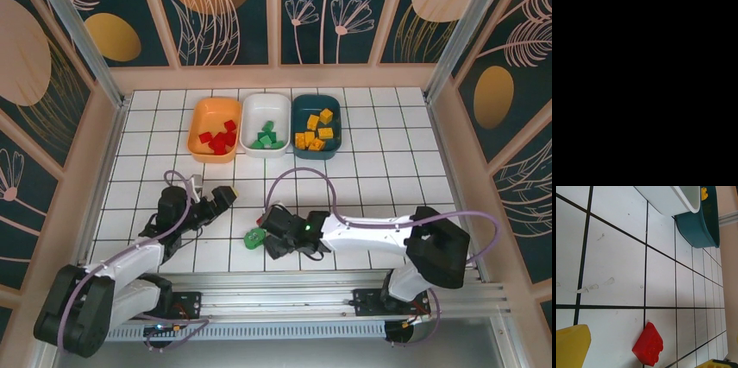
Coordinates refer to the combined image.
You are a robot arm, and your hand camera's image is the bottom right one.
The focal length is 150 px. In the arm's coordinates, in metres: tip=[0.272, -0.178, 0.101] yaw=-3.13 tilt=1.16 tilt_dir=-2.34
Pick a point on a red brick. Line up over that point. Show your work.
Red brick: at (647, 344)
Going straight down, the gripper lands at: (580, 326)
Offset right in the picture ~ 0.082 m
Offset up in the picture ~ -0.026 m
Picture right, in the arm's axes = (cos(yaw), sin(yaw)) = (cos(-3.13), sin(-3.13)) = (-1.000, -0.012)
Picture up, in the arm's axes = (-sin(yaw), cos(yaw)) = (0.012, -1.000)
Move = offset right * picture right + offset up * picture up = 0.082 * (-1.000, -0.012) + (-0.026) * (0.012, -1.000) = (-0.082, 0.025) m
Goal = tip + move = (0.272, -0.178) + (-0.082, 0.025) = (0.190, -0.153) m
Distance to move = sqrt((-0.082)**2 + 0.025**2) = 0.086 m
Lined up before moving (within 0.02 m)? 0.086 >= 0.02, so no
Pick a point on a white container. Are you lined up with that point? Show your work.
White container: at (669, 199)
Going straight down, the gripper lands at: (580, 326)
Offset right in the picture ~ 0.090 m
Offset up in the picture ~ 0.190 m
Picture right, in the arm's axes = (cos(yaw), sin(yaw)) = (cos(-3.13), sin(-3.13)) = (-1.000, -0.012)
Picture up, in the arm's axes = (-sin(yaw), cos(yaw)) = (0.012, -1.000)
Move = offset right * picture right + offset up * picture up = 0.090 * (-1.000, -0.012) + 0.190 * (0.012, -1.000) = (-0.088, -0.191) m
Goal = tip + move = (0.272, -0.178) + (-0.088, -0.191) = (0.184, -0.369) m
Distance to move = sqrt((-0.088)**2 + (-0.191)**2) = 0.210 m
Lined up (within 0.02 m)? 0.210 >= 0.02, so no
